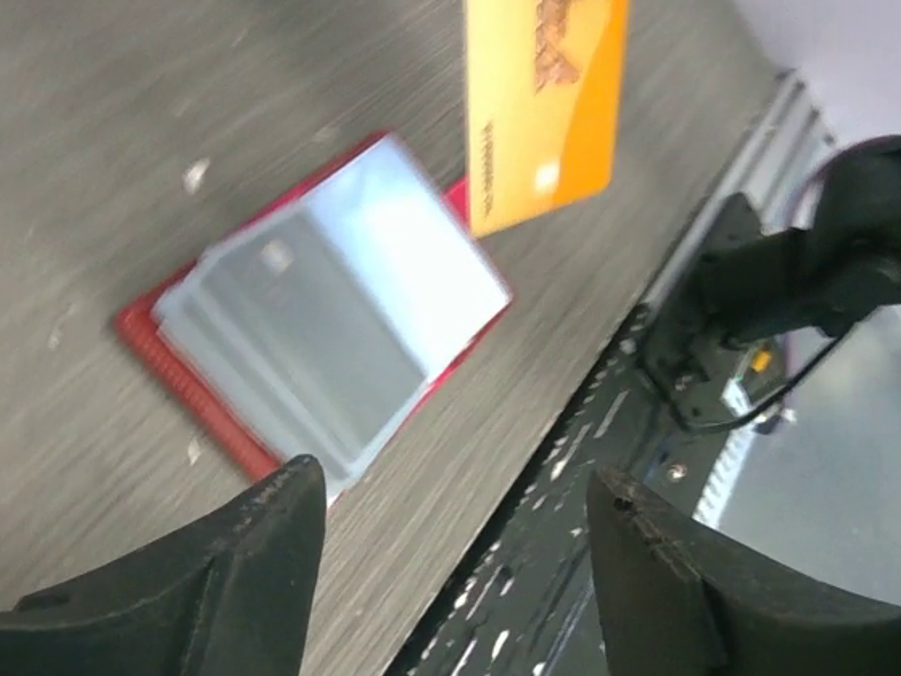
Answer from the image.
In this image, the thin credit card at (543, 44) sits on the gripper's right.
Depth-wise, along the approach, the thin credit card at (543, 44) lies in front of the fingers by 92 mm.
